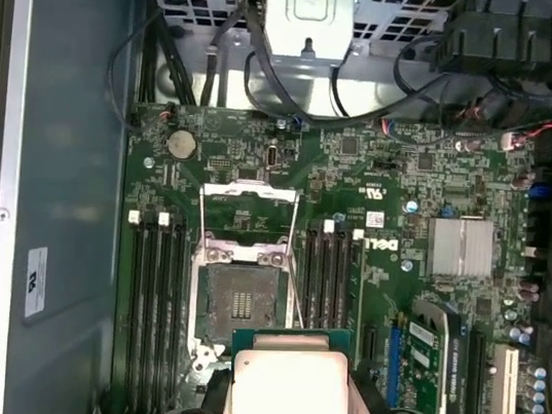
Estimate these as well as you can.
Q1. From the camera, how far is the motherboard at pixel [402, 200]?
[1] 205 millimetres [2] 308 millimetres [3] 691 millimetres [4] 461 millimetres
A1. [2] 308 millimetres

Q2. How far away from the viewer does the ribbed silver heat sink at pixel [463, 247] sit?
[1] 300 millimetres [2] 196 millimetres
A2. [1] 300 millimetres

Q3. How far is the cpu at pixel [284, 401] from me, looking through this camera?
[1] 149 millimetres [2] 266 millimetres
A3. [1] 149 millimetres

Q4. what is distance between the spot at [201, 224] and the round coin battery at pixel [181, 146]
[1] 59 millimetres [2] 36 millimetres
A4. [1] 59 millimetres

Q5. Tell me if the round coin battery at pixel [181, 146] is nearer to the camera than 500 millimetres.
[1] Yes [2] No
A5. [1] Yes

Q6. whether the spot at [92, 173] is farther from the viewer than the socket at pixel [240, 297]
[1] Yes [2] No
A6. [2] No

Q7. Can you tell how far the spot at [467, 71] is from the camera?
[1] 28 millimetres [2] 59 millimetres [3] 259 millimetres [4] 124 millimetres
A7. [3] 259 millimetres

Q8. The cpu at pixel [284, 401] to the socket at pixel [240, 297], how far?
[1] 78 millimetres [2] 40 millimetres [3] 21 millimetres [4] 150 millimetres
A8. [4] 150 millimetres

